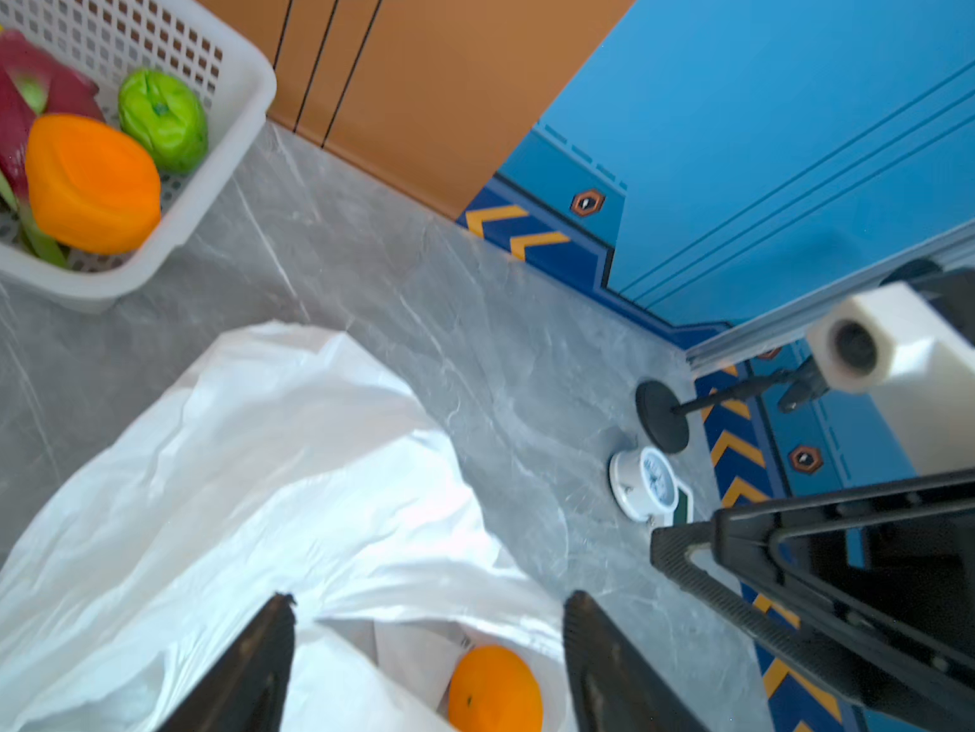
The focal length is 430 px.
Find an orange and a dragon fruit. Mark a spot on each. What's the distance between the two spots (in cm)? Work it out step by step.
Orange: at (92, 176), depth ≈ 25.3 cm
Dragon fruit: at (8, 86), depth ≈ 26.6 cm
Difference across the image ≈ 8.6 cm
Depth difference = 26.6 − 25.3 = 1.3 cm
Distance = √(difference across the image² + depth difference²) = √(8.6² + 1.3²) = 8.7 cm
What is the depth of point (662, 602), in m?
0.543
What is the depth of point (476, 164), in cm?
54.9
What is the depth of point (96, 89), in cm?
31.8
